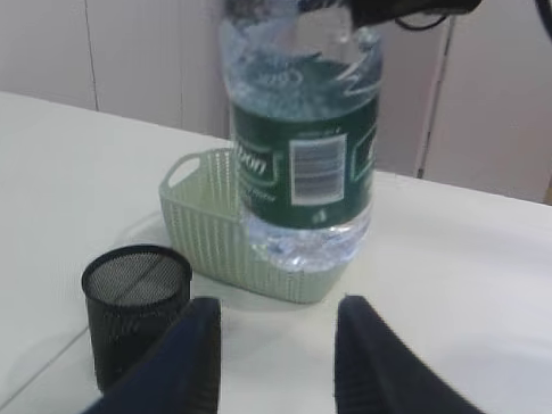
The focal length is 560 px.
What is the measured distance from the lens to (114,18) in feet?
4.365

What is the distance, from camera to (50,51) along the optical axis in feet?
3.858

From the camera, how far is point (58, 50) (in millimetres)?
1195

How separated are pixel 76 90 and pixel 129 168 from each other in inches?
22.33

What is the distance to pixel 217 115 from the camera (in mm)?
1930

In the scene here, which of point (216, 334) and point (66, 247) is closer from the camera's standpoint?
point (216, 334)

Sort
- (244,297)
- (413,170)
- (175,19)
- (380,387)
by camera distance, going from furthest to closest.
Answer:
(413,170) → (175,19) → (244,297) → (380,387)

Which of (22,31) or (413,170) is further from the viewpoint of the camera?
(413,170)

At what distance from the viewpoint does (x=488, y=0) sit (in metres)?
1.547

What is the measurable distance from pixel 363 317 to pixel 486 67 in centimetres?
169.3

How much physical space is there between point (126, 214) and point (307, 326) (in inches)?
11.47

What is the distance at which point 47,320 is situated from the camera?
531 millimetres

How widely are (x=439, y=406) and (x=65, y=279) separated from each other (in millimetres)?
565

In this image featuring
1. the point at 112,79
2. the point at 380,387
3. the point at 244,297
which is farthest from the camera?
the point at 112,79

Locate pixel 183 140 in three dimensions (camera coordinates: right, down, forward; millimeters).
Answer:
(-151, -109, 908)

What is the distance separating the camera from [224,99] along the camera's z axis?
194.6cm

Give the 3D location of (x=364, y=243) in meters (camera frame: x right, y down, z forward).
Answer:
(0.106, 0.044, 0.672)

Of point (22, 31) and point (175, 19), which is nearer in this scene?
point (22, 31)

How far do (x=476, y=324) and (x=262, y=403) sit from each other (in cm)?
23.3

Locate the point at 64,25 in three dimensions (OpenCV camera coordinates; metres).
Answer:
(-0.454, -0.390, 1.192)

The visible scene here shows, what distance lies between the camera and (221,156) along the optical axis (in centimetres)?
66.8

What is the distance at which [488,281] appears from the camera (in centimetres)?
62.0

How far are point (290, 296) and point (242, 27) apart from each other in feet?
1.122
